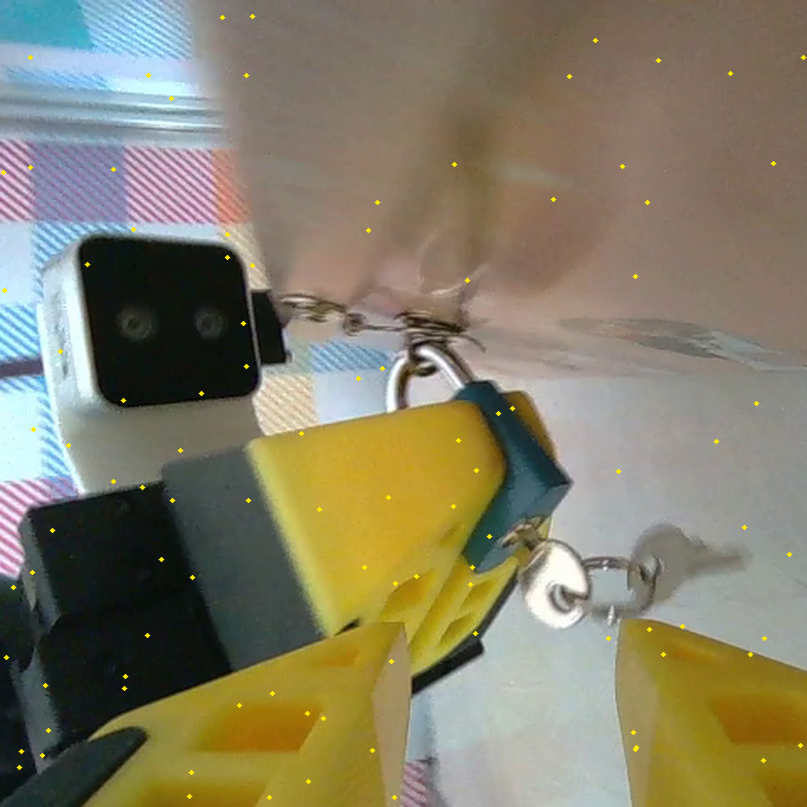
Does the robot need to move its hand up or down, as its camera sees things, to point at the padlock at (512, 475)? up
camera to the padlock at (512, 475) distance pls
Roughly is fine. 0.11 m
